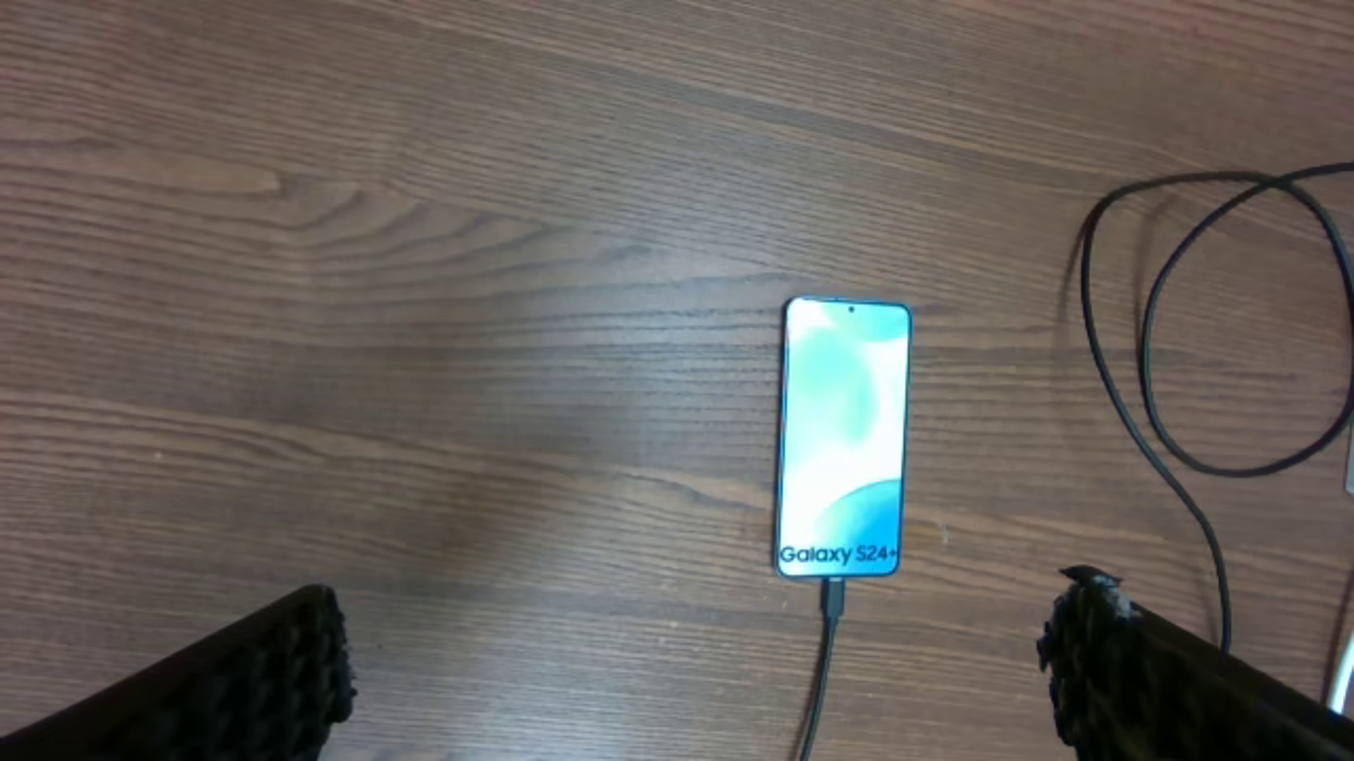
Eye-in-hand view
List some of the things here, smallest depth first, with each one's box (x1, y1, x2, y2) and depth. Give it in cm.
1. smartphone: [774, 296, 912, 577], 38.7 cm
2. black cable: [800, 579, 844, 761], 39.4 cm

